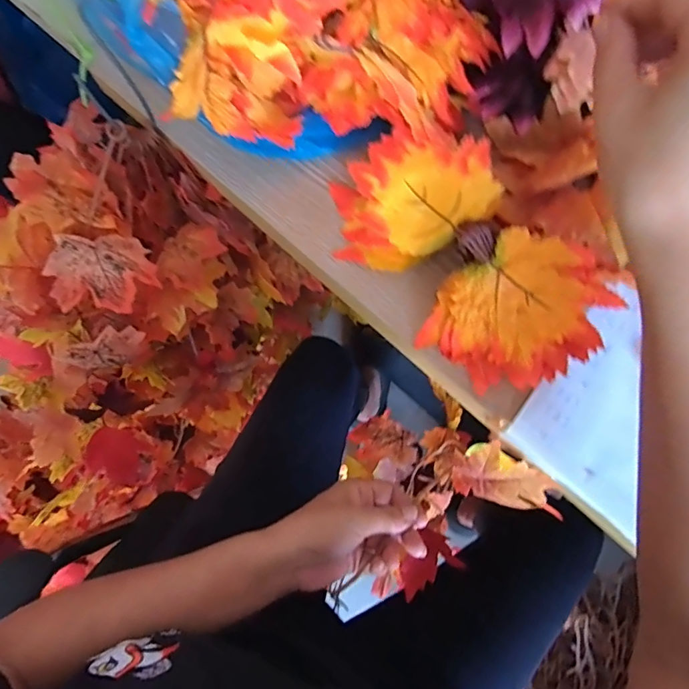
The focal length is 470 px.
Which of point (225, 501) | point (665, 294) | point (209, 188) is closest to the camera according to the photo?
point (665, 294)

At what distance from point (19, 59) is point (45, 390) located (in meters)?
0.641

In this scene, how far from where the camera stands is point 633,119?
0.202 m

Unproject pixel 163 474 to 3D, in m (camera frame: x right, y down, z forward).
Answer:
(-0.302, 0.217, 0.780)

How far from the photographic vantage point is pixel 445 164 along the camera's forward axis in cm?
36.3

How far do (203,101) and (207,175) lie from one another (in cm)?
11.0

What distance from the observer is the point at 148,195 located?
18.24 inches

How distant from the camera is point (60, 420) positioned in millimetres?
555

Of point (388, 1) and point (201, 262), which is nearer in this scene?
point (388, 1)

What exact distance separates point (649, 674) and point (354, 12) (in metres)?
0.448

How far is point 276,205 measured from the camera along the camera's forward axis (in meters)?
0.408

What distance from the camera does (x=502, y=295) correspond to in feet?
1.059

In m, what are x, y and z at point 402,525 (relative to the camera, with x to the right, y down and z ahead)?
(0.046, 0.144, 0.371)

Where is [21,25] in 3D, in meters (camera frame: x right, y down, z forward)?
(-0.580, -0.572, 0.836)

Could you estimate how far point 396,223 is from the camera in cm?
35.9

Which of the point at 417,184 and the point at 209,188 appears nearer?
the point at 417,184

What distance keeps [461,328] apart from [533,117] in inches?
7.38

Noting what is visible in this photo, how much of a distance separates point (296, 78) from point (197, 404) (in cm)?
46.6

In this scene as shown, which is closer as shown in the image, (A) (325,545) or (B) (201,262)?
(A) (325,545)

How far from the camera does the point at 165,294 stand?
490mm

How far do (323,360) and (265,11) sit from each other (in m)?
0.404

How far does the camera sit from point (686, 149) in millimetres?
189

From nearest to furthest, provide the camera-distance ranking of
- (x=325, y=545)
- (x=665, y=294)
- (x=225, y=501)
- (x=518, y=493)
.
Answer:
1. (x=665, y=294)
2. (x=325, y=545)
3. (x=518, y=493)
4. (x=225, y=501)
